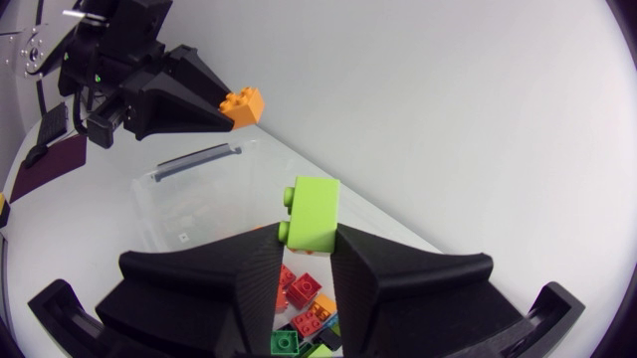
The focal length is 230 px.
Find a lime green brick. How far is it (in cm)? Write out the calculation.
Pixel: (311, 199)
Edge pixels: (289, 212), (337, 216)
Size in pixels = √((337 − 289)² + (216 − 212)²) = 48 px
Physical size ≈ 2.0 cm
Distance = focal length × physical size ÷ size in pixels = 230 × 2.0 ÷ 48 = 9.6 cm
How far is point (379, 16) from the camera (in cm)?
35.9
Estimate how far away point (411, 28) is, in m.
0.330
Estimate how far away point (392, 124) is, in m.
0.433
